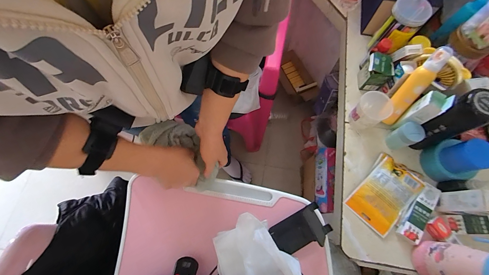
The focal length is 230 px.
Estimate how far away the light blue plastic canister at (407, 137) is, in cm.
56.7
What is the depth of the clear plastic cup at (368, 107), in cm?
59.6
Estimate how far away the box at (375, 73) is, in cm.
62.4
